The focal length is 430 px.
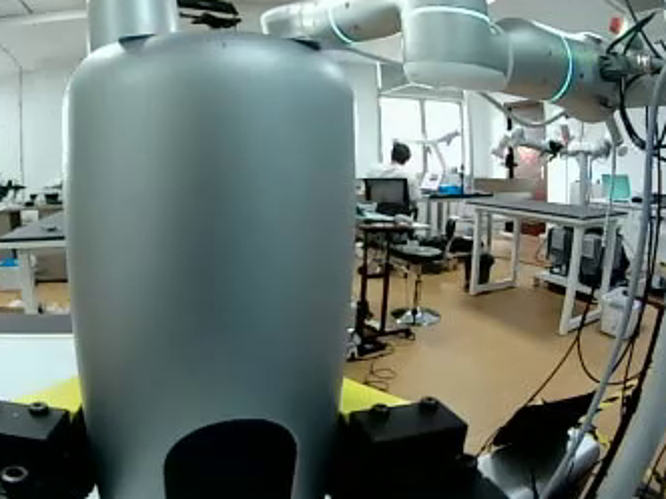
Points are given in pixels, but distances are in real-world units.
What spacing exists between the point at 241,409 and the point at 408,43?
522mm

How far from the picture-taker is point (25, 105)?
12.990 feet

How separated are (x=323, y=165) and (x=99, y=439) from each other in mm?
70

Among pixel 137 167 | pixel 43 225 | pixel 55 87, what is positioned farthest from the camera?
pixel 55 87

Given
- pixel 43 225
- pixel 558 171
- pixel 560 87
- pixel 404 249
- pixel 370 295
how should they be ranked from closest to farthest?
pixel 560 87 < pixel 43 225 < pixel 404 249 < pixel 370 295 < pixel 558 171

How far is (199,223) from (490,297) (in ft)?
11.859

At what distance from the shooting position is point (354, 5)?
1.846 feet

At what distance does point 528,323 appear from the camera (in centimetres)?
275.2

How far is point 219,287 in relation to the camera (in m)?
0.065

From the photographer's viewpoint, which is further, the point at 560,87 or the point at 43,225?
the point at 43,225

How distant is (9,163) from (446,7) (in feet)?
17.876

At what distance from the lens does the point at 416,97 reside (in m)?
5.553

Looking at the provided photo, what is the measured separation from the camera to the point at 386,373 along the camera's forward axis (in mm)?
2146

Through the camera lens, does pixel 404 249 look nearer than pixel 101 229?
No

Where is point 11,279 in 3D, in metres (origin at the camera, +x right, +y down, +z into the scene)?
(-2.721, 0.310, 2.875)

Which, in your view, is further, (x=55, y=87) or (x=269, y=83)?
(x=55, y=87)

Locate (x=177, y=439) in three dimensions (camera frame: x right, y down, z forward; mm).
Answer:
(-26, 35, 66)

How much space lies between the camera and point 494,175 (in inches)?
229.10

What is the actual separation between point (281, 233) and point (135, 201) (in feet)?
0.079

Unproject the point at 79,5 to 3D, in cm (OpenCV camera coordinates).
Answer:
(-212.9, -222.1, 281.7)

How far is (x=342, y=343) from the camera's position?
0.086m

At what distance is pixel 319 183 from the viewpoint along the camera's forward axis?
2.87 inches

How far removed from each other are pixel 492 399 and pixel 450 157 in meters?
3.770
